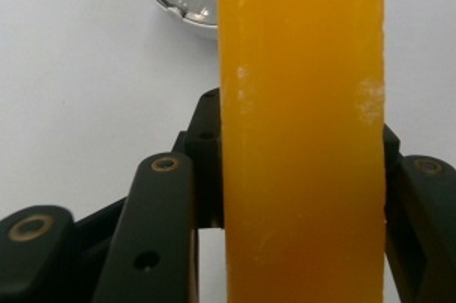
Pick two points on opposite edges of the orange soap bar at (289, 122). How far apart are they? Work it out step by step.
True span: about 3.6 cm
Edges: (222, 123), (382, 122)
Span in pixels = sqrt((382 - 222)^2 + (123 - 122)^2) = 160 px
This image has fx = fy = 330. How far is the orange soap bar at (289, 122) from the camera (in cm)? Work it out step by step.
Depth = focal length * true span / span in pixels = 330 * 3.6 / 160 = 7.4 cm
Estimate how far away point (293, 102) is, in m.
0.071
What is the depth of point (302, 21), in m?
0.069
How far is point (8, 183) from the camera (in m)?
0.206
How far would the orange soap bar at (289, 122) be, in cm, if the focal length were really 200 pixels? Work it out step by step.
Depth = focal length * true span / span in pixels = 200 * 3.6 / 160 = 4.5 cm
